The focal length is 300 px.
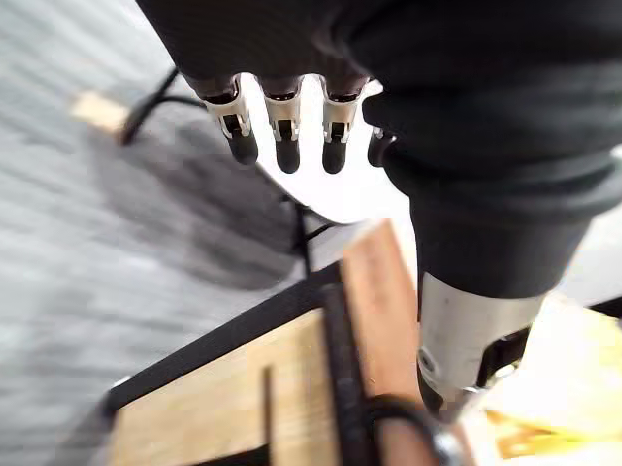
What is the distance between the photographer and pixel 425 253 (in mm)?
73

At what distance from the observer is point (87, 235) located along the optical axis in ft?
2.28

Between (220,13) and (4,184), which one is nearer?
(220,13)

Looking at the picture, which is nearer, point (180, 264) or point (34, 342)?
point (34, 342)

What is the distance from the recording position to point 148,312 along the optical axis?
0.70 meters

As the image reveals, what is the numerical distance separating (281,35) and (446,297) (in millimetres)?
75

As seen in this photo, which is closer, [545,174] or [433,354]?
[545,174]

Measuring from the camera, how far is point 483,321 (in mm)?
70

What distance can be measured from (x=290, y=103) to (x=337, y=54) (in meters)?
0.09

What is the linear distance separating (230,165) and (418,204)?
1108 millimetres

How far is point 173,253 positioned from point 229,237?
18.2 centimetres

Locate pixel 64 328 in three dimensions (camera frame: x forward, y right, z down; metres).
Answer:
(0.596, -0.480, 0.187)

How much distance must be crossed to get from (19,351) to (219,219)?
53.9 centimetres

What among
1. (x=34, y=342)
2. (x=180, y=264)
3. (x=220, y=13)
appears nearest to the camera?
(x=220, y=13)

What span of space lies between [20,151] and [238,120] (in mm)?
828

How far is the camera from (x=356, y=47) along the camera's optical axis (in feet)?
0.20

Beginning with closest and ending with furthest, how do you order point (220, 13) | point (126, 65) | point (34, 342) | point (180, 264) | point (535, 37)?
point (535, 37) → point (220, 13) → point (34, 342) → point (180, 264) → point (126, 65)

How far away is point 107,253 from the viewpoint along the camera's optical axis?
705 mm

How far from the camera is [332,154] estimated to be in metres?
0.18

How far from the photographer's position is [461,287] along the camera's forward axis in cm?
6.9

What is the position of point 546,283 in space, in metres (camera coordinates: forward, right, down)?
(0.064, 0.051, 0.011)

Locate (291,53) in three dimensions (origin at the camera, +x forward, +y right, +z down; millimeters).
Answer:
(81, -5, -47)

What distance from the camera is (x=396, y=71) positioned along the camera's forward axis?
57mm
